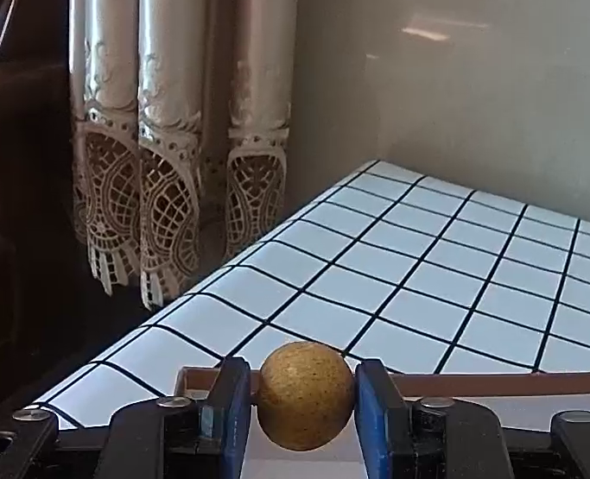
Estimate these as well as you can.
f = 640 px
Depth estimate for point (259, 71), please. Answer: About 55.1 centimeters
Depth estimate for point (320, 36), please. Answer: About 59.6 centimeters
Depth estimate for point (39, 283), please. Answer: About 65.8 centimeters
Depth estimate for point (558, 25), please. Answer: About 49.0 centimeters
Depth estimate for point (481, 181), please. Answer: About 57.0 centimeters
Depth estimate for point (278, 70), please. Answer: About 56.0 centimeters
